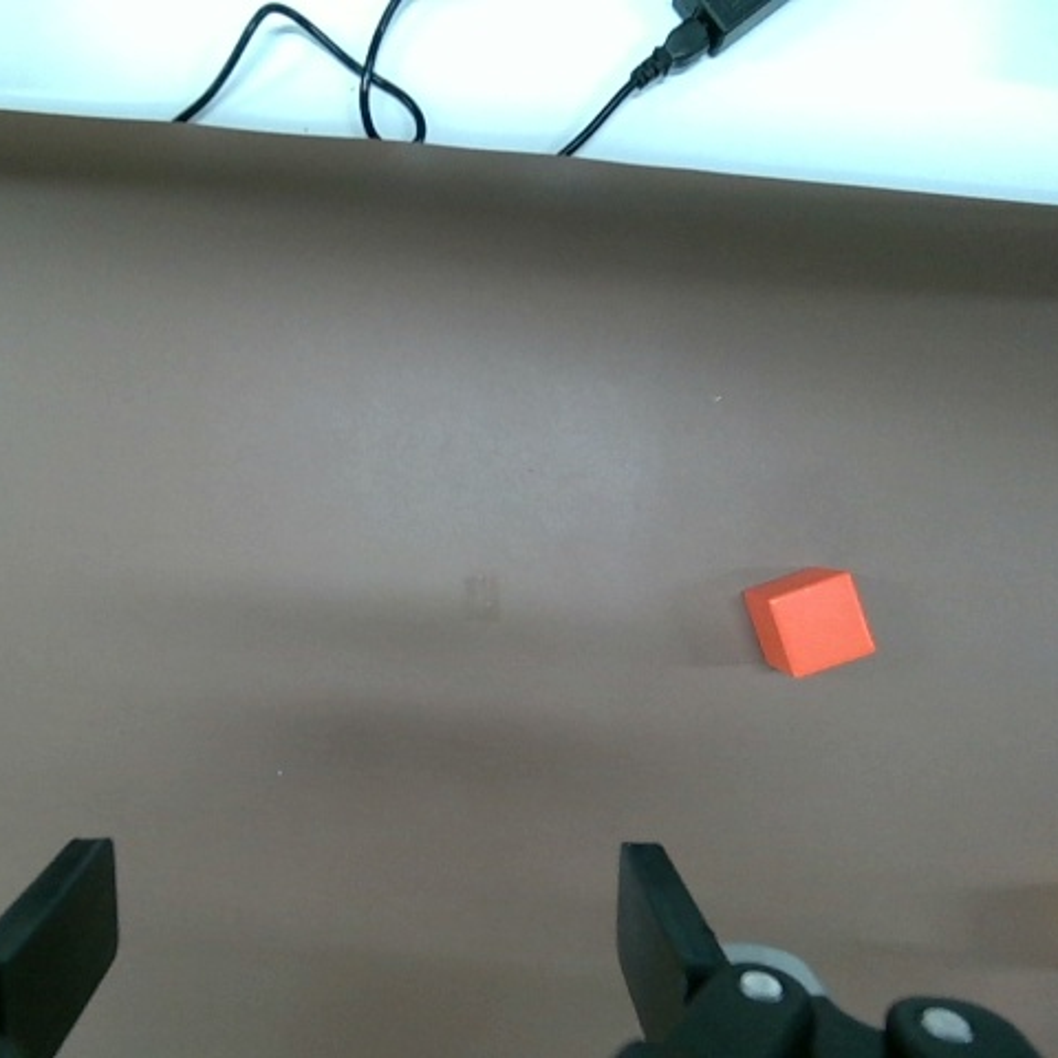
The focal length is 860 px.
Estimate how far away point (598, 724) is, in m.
0.544
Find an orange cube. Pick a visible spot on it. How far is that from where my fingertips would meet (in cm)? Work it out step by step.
Where the fingertips would meet: pixel (369, 861), depth: about 16.4 cm
Orange cube: pixel (810, 622), depth: about 49.0 cm
Forward = object depth - fingertip depth = 49.0 - 16.4 = 32.6 cm
Right of the fingertips: about 23.3 cm
Down from the fingertips: about -1.4 cm
Straight-line distance = sqrt(forward^2 + right^2 + down^2) = sqrt(32.6^2 + 23.3^2 + (-1.4)^2) = 40.1 cm
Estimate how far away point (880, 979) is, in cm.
54.2
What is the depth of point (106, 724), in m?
0.563
